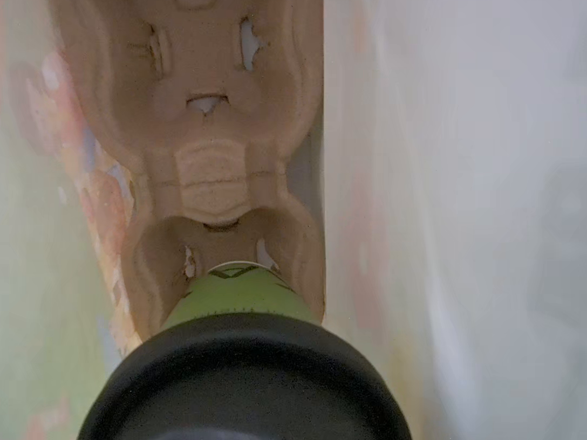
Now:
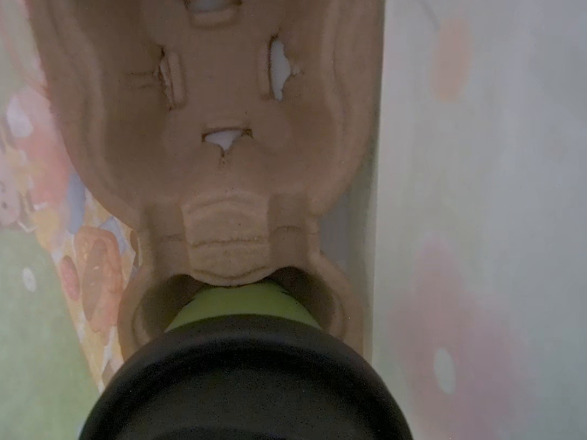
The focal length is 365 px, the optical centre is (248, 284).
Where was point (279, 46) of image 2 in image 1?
[248, 26]
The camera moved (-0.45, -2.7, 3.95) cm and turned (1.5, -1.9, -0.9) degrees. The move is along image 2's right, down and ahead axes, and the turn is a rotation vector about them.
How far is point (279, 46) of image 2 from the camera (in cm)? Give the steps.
In image 1: (248, 26)
Lens distortion: small, but non-square pixels can throw off triangulation
Depth by eye ~ 11.1 cm
